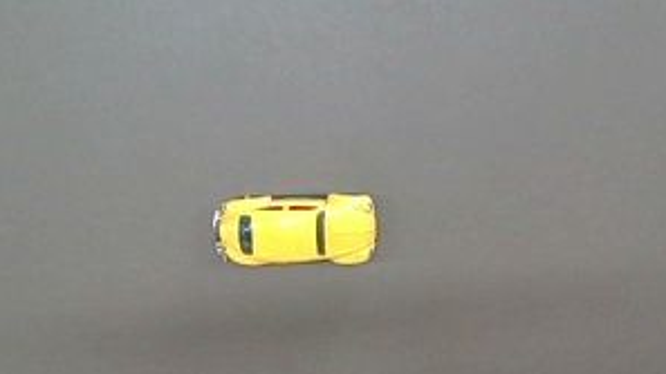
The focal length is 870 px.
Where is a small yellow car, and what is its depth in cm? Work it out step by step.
Pixel: (294, 227)
Opposite edges: (214, 229), (375, 229)
Apparent span = 375 − 214 = 161 px
Physical span ≈ 10.9 cm
Depth = focal length × physical span ÷ apparent span = 870 × 10.9 ÷ 161 = 58.9 cm
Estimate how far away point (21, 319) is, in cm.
61.2
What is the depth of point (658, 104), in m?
0.591
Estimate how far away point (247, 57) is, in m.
0.576
